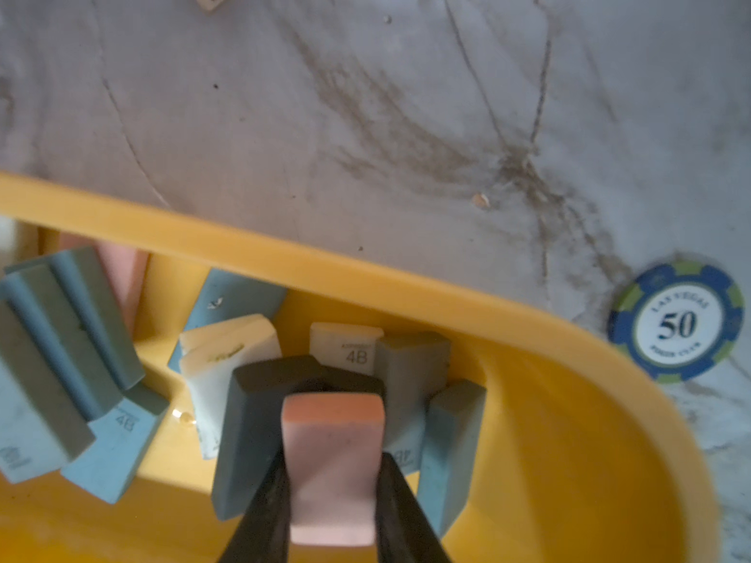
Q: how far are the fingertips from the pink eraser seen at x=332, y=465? 0.6 in away.
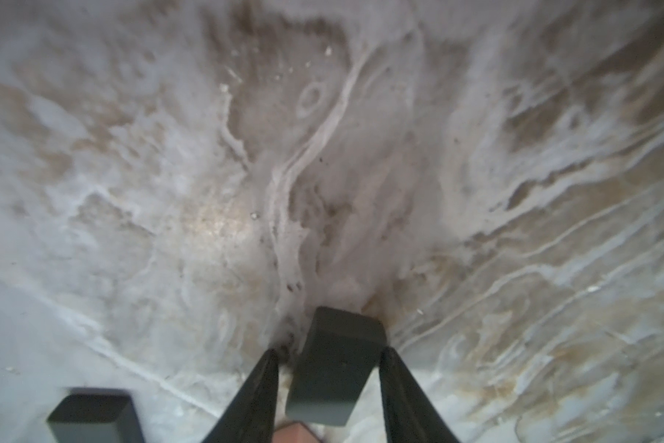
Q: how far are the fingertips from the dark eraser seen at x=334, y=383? 0.3 in away.
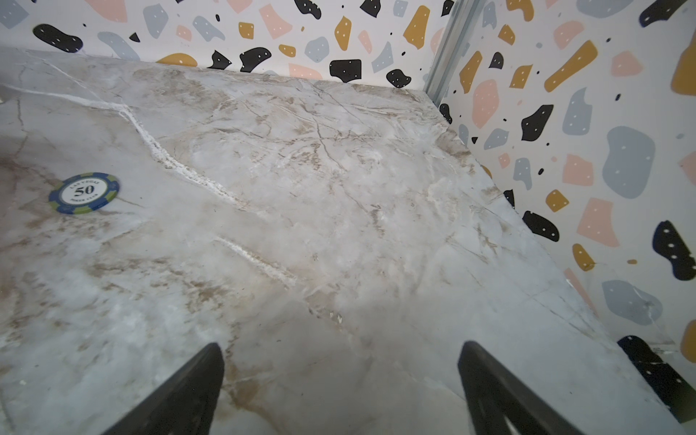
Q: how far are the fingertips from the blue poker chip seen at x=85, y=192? 8.7 in away.
